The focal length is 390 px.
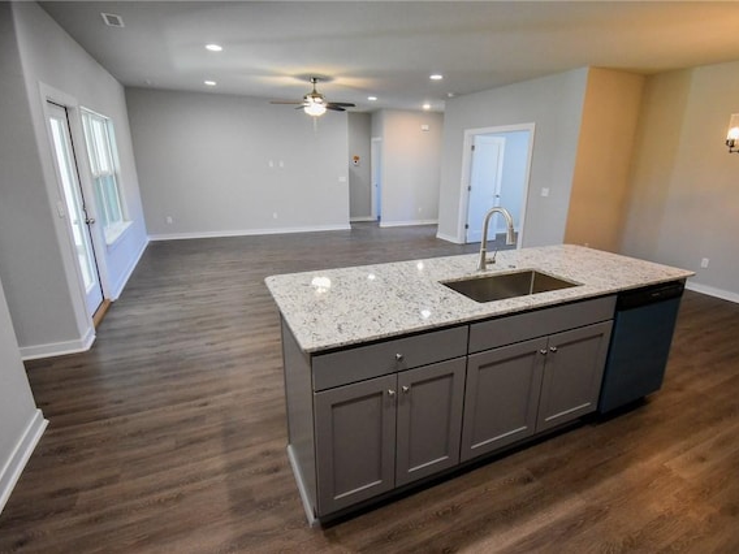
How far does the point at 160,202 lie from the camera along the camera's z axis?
742 cm

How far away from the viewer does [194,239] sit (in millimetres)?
7607

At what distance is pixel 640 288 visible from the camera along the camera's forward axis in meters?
2.12

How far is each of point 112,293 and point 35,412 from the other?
2387 mm

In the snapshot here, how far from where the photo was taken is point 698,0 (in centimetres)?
248

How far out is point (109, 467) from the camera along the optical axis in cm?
208

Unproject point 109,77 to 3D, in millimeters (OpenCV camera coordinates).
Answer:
(-3587, -2769, 5595)

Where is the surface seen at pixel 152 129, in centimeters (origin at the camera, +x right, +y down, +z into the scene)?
(-381, -261, 709)

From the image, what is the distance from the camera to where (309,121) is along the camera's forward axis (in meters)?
7.97

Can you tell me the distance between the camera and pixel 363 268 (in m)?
2.34

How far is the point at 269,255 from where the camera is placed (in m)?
6.49

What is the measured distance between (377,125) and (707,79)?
607 cm

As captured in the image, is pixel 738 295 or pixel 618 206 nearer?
pixel 738 295

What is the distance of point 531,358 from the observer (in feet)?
6.22

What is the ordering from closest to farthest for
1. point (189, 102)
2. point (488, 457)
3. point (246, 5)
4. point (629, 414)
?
point (488, 457), point (629, 414), point (246, 5), point (189, 102)

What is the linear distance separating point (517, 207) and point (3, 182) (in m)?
8.02

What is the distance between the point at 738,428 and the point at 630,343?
0.90 meters

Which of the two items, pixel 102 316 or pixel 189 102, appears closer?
pixel 102 316

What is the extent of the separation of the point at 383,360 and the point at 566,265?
5.07 feet

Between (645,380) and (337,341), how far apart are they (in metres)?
2.15

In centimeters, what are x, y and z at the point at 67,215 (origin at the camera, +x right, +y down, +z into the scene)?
(-240, -49, 322)

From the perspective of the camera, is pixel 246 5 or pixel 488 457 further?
pixel 246 5

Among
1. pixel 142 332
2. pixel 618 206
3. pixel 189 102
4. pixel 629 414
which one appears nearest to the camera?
pixel 629 414
